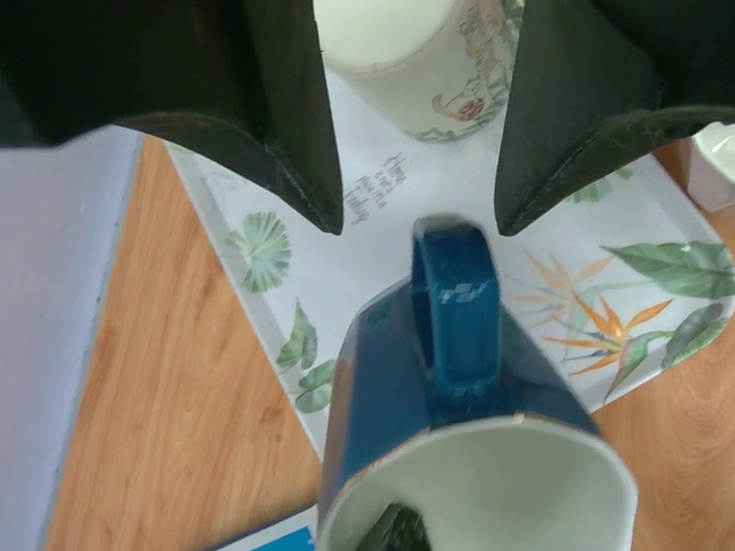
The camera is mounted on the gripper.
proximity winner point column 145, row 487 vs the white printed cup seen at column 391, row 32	The white printed cup seen at column 391, row 32.
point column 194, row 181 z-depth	469 millimeters.
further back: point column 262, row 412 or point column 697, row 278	Point column 262, row 412.
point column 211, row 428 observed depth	458 millimeters.
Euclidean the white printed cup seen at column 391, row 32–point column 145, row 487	469 millimeters.
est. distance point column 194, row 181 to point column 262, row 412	218 millimeters.
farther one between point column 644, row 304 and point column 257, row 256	Point column 257, row 256.
